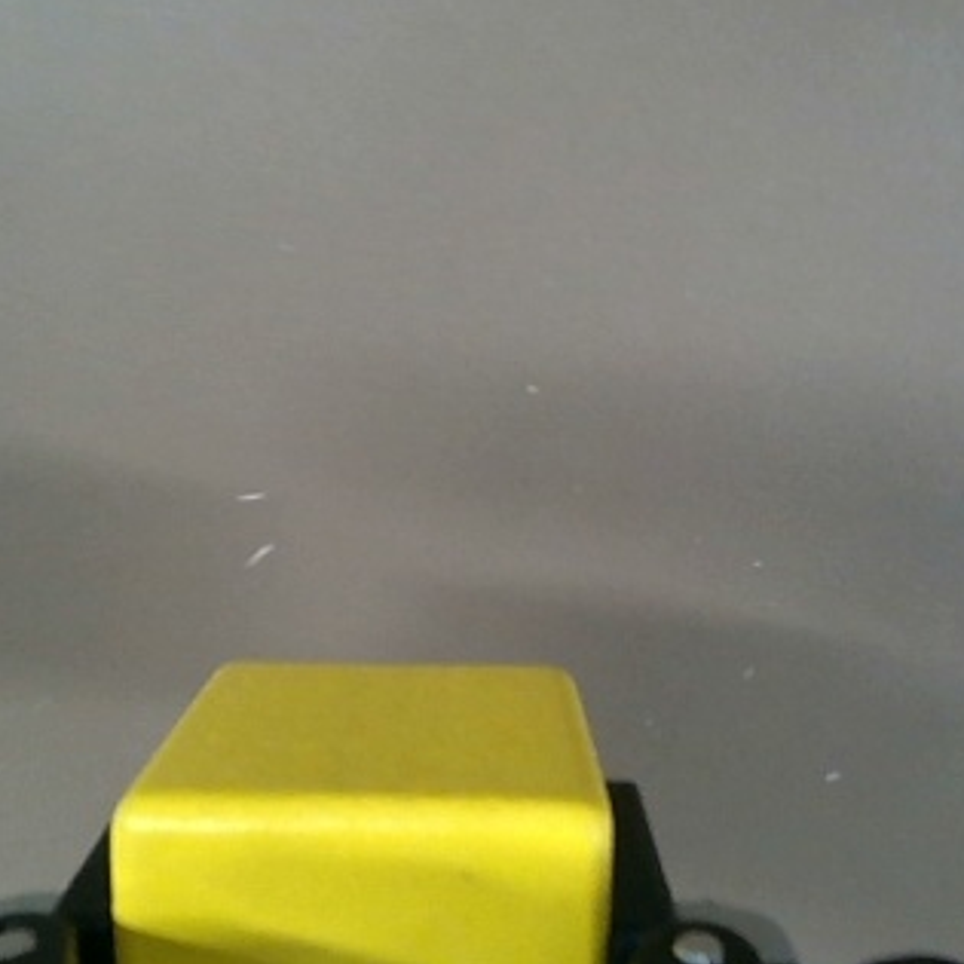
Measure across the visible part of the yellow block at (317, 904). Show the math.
Real span ≈ 5.0 cm
Edge pixels: (114, 904), (607, 904)
Span in pixels = 607 - 114 = 493 px
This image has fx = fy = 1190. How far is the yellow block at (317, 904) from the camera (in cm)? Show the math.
Depth = focal length × real span / span in pixels = 1190 × 5.0 / 493 = 12.1 cm
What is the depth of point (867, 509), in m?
0.270
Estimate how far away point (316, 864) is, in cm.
11.9
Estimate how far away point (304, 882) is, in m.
0.119
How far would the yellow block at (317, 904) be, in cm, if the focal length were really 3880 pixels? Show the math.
Depth = focal length × real span / span in pixels = 3880 × 5.0 / 493 = 39.4 cm
